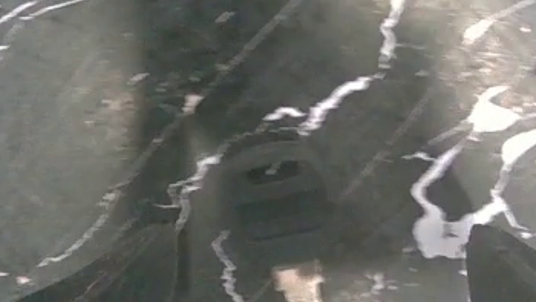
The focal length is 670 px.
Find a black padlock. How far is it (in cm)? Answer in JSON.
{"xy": [277, 200], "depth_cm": 15.2}
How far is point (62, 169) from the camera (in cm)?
14.7
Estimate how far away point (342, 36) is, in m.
0.14
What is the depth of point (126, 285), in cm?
11.3
